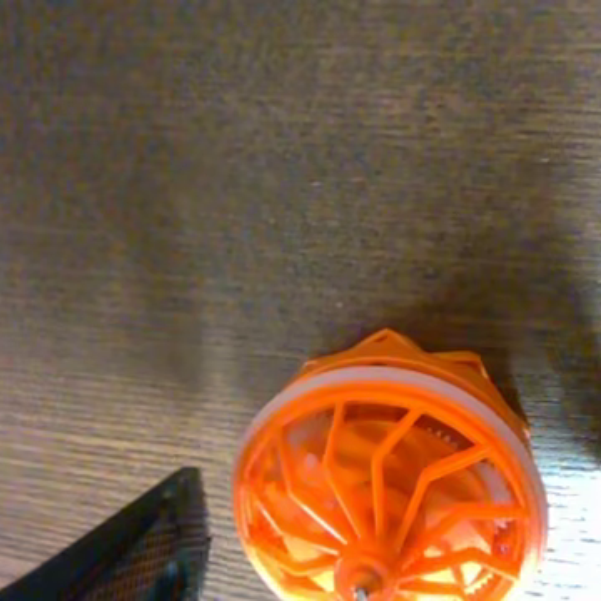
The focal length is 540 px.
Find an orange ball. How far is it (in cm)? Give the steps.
Pixel: (388, 484)
Opposite edges: (236, 464), (533, 464)
Size in the image = 533 - 236 = 297 px
Actual size ~ 4.8 cm
Distance = focal length * actual size / size in the image = 540 * 4.8 / 297 = 8.7 cm
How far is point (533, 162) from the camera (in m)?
0.091
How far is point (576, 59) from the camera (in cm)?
8.6
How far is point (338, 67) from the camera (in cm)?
9.2
